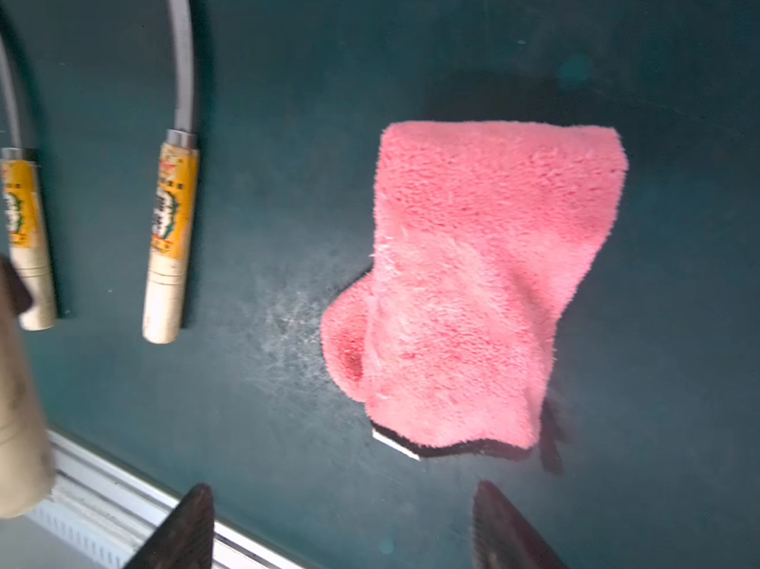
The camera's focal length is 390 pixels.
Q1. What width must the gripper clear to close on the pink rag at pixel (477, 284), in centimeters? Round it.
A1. About 8 centimeters

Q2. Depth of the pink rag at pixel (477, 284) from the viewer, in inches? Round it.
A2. About 6 inches

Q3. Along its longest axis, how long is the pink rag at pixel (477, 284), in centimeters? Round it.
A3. About 14 centimeters

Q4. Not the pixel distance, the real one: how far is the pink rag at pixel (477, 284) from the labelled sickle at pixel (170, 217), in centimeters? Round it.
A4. About 19 centimeters

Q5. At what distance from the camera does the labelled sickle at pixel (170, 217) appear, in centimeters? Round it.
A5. About 25 centimeters

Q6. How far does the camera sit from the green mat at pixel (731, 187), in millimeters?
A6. About 164 millimeters

